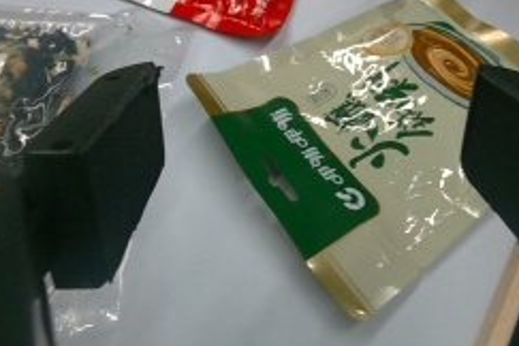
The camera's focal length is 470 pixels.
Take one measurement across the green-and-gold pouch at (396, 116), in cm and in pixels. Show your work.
True size ≈ 12.9 cm
Edges: (327, 31), (479, 218)
Apparent size = √((479 − 327)² + (218 − 31)²) = 241 px
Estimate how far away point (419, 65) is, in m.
0.252
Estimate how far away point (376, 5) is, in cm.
28.2
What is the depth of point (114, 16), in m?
0.252
